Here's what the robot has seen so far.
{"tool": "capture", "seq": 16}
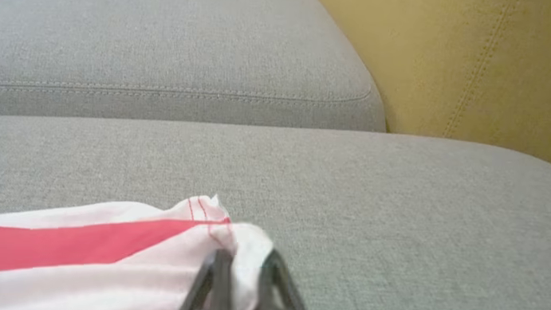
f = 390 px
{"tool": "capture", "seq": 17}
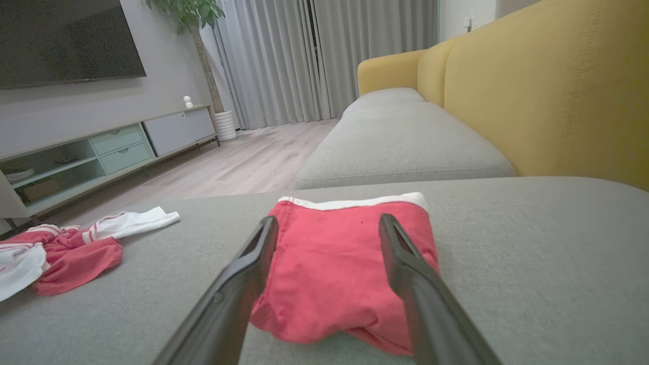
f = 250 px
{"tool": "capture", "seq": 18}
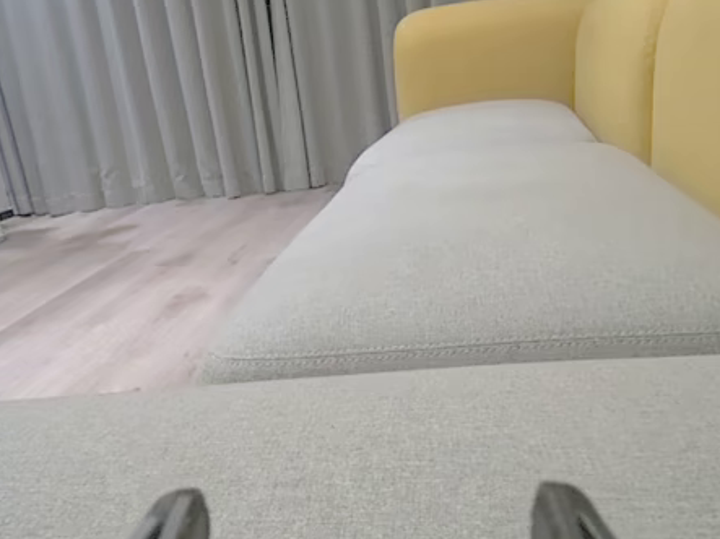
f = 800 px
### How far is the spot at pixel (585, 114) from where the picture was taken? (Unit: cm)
approximately 237.3 centimeters

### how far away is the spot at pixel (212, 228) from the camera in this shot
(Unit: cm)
approximately 318.9 centimeters

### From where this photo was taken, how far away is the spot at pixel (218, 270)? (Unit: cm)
approximately 253.3 centimeters

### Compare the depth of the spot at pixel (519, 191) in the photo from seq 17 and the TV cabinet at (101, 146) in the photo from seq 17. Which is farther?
the TV cabinet at (101, 146) in the photo from seq 17

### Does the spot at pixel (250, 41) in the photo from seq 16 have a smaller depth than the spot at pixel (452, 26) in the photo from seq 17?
yes

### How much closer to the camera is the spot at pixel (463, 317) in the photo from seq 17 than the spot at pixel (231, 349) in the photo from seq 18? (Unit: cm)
64.9 centimeters

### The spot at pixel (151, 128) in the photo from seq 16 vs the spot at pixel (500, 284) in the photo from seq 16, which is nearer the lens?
the spot at pixel (500, 284) in the photo from seq 16

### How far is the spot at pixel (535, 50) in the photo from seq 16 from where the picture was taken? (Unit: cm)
approximately 39.4 centimeters

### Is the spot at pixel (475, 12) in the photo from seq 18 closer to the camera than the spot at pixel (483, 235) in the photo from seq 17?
no

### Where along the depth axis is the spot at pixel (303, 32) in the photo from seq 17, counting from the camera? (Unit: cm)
approximately 328.9 centimeters

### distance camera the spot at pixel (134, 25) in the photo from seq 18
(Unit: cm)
approximately 388.1 centimeters

